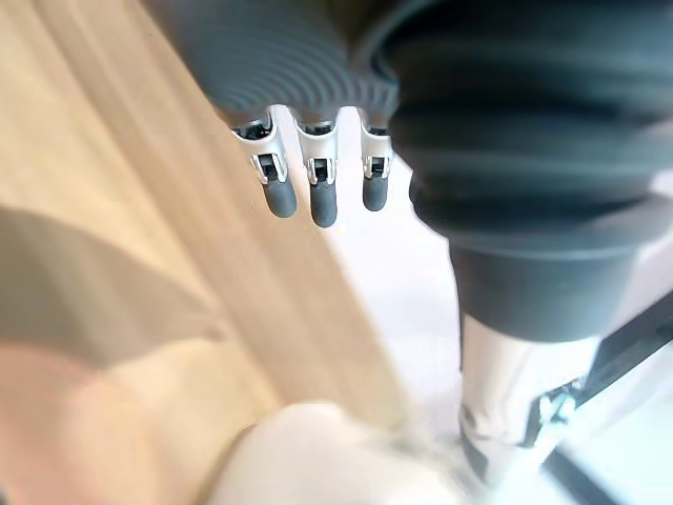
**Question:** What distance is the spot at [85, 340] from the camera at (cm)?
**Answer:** I'd say 10.6 cm.

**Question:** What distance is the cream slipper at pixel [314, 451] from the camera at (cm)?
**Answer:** I'd say 10.4 cm.

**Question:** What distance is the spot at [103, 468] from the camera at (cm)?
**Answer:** I'd say 10.7 cm.

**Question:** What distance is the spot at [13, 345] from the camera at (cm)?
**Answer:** I'd say 9.8 cm.

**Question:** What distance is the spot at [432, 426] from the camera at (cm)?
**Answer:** I'd say 24.5 cm.

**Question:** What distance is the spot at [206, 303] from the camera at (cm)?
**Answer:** I'd say 14.2 cm.

